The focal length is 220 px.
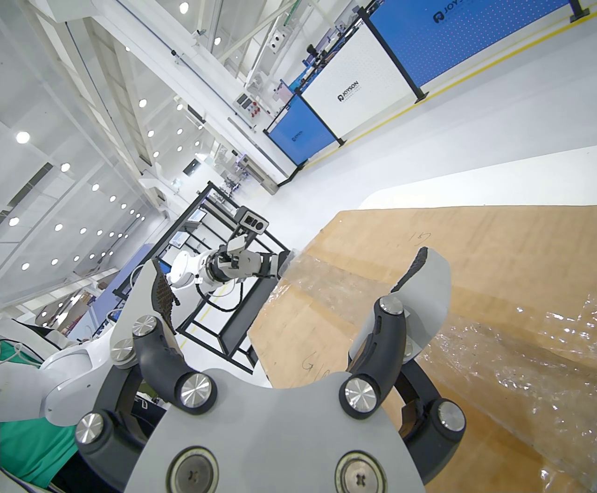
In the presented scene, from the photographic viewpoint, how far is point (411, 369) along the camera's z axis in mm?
71

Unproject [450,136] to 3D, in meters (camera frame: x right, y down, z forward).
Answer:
(1.301, -0.811, 1.595)

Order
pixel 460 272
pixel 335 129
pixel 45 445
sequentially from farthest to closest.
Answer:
1. pixel 335 129
2. pixel 45 445
3. pixel 460 272

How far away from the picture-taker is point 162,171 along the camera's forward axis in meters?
5.217

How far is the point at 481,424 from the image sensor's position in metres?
0.099

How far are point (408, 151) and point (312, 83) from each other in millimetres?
1927

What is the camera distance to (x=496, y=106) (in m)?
1.384

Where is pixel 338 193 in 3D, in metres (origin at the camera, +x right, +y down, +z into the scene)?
(0.627, -0.537, 2.472)

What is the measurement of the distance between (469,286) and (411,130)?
8.575 ft

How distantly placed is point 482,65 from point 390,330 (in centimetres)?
314.1

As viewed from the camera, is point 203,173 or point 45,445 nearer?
point 45,445

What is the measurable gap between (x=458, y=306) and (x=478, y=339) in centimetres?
2.4

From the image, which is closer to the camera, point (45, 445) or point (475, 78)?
point (45, 445)

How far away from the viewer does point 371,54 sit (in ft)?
7.841

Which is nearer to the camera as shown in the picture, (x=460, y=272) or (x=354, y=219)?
(x=460, y=272)

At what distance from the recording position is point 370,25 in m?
2.178

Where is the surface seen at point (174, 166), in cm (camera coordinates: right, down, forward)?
(-249.2, -177.7, 524.3)

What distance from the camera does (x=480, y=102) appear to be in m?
1.559

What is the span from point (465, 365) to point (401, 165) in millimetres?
2104

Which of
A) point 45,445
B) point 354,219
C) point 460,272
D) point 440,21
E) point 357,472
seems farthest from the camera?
point 440,21

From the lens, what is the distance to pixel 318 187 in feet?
10.116

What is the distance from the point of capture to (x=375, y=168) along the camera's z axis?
7.216ft

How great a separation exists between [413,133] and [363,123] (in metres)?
1.418
